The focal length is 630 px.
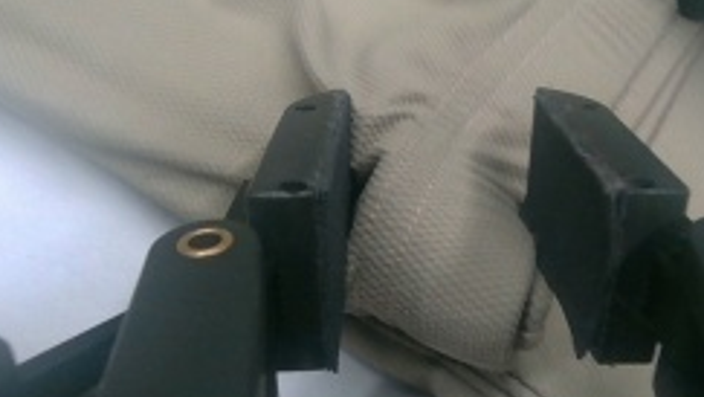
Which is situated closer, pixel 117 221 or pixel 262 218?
pixel 262 218

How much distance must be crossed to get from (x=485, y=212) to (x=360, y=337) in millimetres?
30

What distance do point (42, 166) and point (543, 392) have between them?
0.091m

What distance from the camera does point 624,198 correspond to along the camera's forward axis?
0.218 feet

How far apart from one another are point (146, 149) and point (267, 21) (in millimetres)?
33

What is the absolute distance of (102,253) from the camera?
109mm

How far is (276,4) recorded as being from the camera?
11.9 cm

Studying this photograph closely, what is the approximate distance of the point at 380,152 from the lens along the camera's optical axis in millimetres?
98

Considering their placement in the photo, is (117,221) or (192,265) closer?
(192,265)

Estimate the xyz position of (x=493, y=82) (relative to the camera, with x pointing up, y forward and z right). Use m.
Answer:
(0.020, 0.106, 0.025)

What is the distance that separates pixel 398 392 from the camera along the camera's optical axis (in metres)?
0.104

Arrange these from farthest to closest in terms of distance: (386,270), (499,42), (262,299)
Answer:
1. (499,42)
2. (386,270)
3. (262,299)

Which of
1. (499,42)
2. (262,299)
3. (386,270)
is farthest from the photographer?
(499,42)

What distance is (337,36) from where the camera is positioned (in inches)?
4.55

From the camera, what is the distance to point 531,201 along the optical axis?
0.094 metres

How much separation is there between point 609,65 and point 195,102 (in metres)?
0.076

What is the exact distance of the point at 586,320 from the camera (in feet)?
0.249

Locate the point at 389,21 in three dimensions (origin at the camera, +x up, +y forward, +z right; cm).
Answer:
(3.4, 11.9, 0.7)

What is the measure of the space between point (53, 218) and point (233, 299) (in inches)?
2.53

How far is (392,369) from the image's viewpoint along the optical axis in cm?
10.4

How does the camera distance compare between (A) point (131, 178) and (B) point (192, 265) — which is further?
(A) point (131, 178)

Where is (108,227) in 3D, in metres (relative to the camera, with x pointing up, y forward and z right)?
(-0.005, 0.109, -0.040)

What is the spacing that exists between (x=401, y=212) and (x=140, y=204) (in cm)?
4.3
